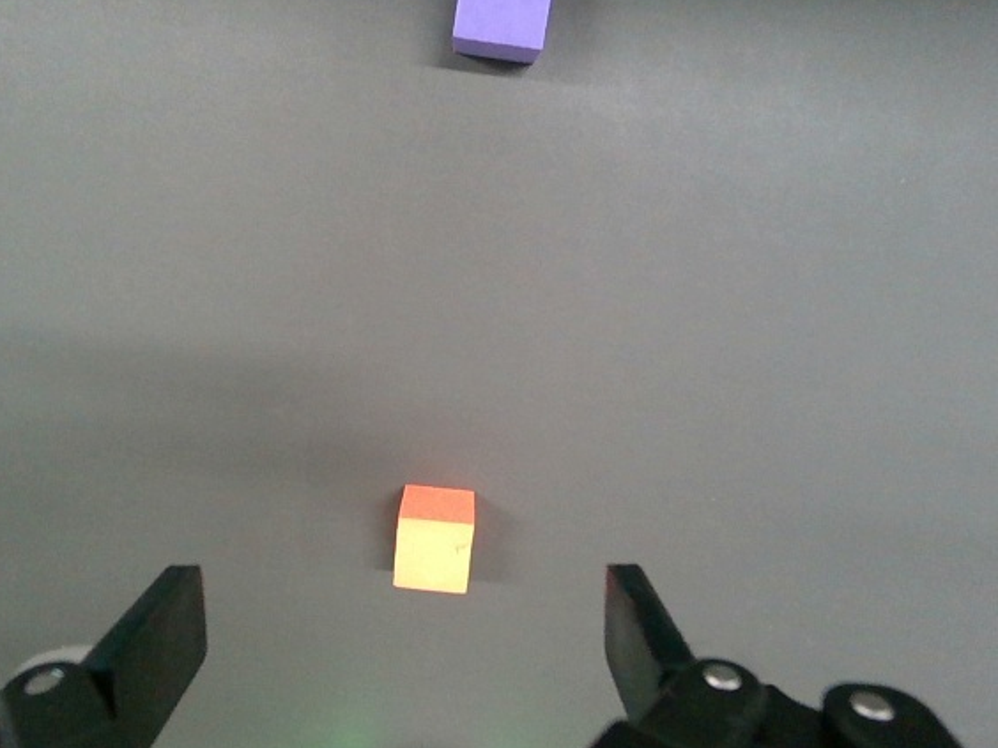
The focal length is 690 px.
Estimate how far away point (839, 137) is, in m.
0.514
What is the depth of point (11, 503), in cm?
60.8
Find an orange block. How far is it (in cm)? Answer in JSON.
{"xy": [437, 513], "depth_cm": 55.2}
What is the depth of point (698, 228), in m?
0.534
